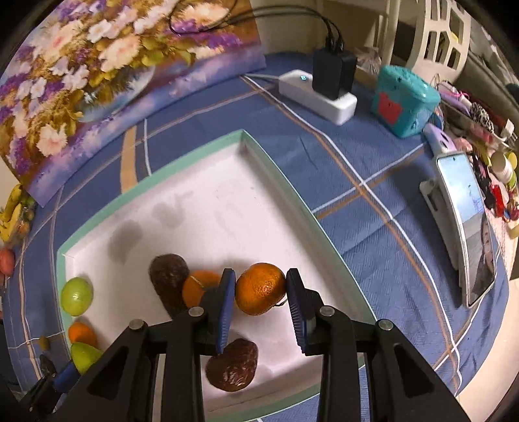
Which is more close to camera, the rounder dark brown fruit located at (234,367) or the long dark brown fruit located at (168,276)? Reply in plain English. The rounder dark brown fruit is in front.
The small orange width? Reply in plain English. Something like 3.5 centimetres.
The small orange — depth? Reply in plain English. About 10.8 centimetres.
